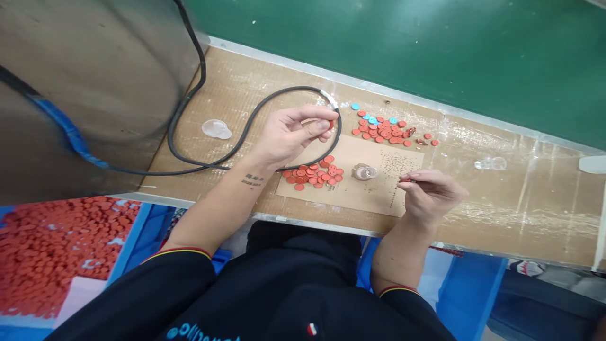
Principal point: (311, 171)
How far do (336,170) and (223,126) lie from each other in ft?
0.758

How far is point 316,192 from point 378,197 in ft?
0.441

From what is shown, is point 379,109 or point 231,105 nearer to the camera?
point 231,105

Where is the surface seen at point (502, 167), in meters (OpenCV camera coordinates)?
(0.458, -0.012, 0.355)

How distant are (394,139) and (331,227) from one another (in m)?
0.281

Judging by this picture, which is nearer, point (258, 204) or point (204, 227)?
point (204, 227)

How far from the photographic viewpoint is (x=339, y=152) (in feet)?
1.011

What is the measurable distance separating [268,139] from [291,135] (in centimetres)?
2.8

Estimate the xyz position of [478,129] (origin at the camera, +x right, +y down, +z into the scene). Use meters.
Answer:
(0.410, -0.138, 0.363)

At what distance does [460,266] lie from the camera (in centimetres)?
57.9

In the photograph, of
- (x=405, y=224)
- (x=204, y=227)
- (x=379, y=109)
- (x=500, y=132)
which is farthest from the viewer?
(x=500, y=132)

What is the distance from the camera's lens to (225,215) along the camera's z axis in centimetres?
21.4

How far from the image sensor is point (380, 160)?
0.317 meters

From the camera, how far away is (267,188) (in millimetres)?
290

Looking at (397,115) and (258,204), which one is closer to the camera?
(258,204)

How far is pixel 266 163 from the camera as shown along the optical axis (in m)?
0.195

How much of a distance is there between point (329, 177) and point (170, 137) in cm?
30.0

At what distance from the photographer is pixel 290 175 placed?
289mm

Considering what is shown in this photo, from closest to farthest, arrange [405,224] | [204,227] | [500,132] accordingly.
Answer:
[204,227] → [405,224] → [500,132]

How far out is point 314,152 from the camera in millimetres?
296

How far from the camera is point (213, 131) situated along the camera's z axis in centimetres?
25.7

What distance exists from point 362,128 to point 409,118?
120 millimetres

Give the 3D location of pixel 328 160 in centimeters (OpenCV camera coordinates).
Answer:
(3.5, -2.9, 29.7)
